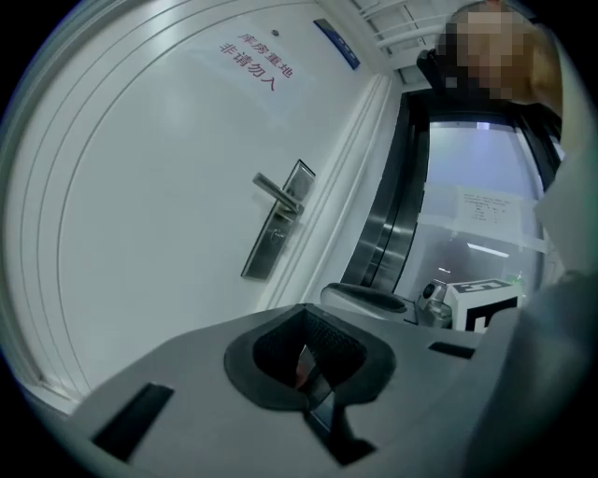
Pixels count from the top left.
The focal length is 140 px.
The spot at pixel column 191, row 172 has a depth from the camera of 21 centimetres.
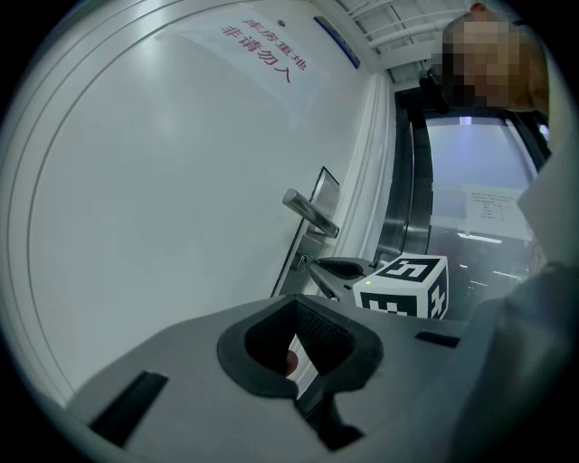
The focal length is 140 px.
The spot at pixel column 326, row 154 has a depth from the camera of 28 centimetres.
